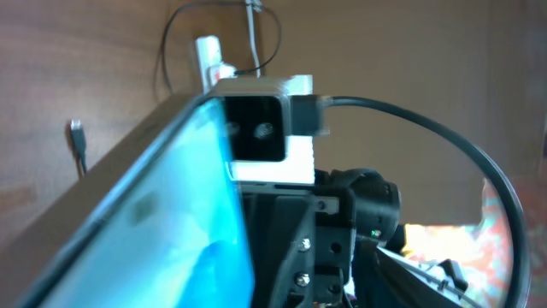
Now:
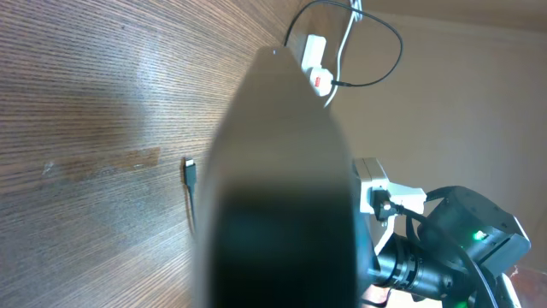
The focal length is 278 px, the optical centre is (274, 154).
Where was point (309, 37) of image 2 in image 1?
[198, 41]
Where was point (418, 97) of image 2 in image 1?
[340, 60]
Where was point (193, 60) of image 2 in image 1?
[41, 97]
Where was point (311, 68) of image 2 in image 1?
[210, 68]
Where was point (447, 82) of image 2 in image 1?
[360, 36]
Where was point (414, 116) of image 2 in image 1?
[343, 78]
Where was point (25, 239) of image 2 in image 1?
out of view
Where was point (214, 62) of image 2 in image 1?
[72, 93]
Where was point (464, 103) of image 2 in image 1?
[381, 49]
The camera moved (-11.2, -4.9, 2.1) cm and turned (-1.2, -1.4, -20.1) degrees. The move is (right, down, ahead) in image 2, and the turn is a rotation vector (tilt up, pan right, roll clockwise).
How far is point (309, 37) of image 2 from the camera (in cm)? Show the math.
In image 1: (198, 41)
Lens distortion: small
Corrected for the turn = (198, 41) rotated by (1.2, 1.4, 20.1) degrees = (249, 17)
Shift in x = 249 − 309 = -60 px
Pixels from centre = 249 − 274 = -25 px
Depth = (focal length × move right − pixels from centre × move ahead) ÷ shift = (278 × (-11.2) − (-25) × 2.1) ÷ (-60) = (-3113.6 − (-52.5)) ÷ (-60) = -3061.1 ÷ (-60) = 51.0 cm
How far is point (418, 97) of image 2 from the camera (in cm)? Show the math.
In image 1: (340, 60)
Lens distortion: small
Corrected for the turn = (340, 60) rotated by (1.2, 1.4, 20.1) degrees = (377, 83)
Shift in x = 377 − 418 = -41 px
Pixels from centre = 377 − 274 = 103 px
Depth = (focal length × move right − pixels from centre × move ahead) ÷ shift = (278 × (-11.2) − 103 × 2.1) ÷ (-41) = (-3113.6 − 216.3) ÷ (-41) = -3329.9 ÷ (-41) = 81.2 cm
